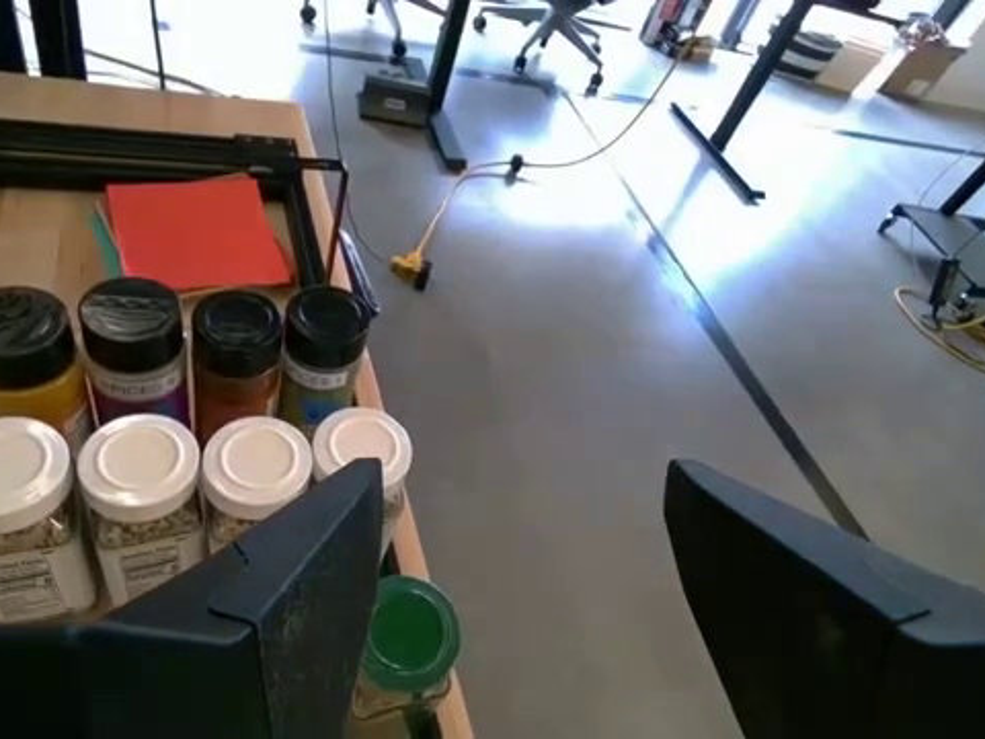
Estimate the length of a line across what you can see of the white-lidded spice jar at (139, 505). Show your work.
Physical size ≈ 4.2 cm
Opposite edges: (90, 518), (195, 492)
Size in the image = √((195 − 90)² + (518 − 492)²) = 108 px
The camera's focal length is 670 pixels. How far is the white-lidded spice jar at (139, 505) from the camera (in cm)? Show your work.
Distance = focal length × physical size ÷ size in the image = 670 × 4.2 ÷ 108 = 26.1 cm
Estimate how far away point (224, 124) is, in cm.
68.5
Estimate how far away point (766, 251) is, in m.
2.529
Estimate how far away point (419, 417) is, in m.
1.551
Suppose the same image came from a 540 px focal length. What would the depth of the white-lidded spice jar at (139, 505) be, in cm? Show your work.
Distance = focal length × physical size ÷ size in the image = 540 × 4.2 ÷ 108 = 21.0 cm
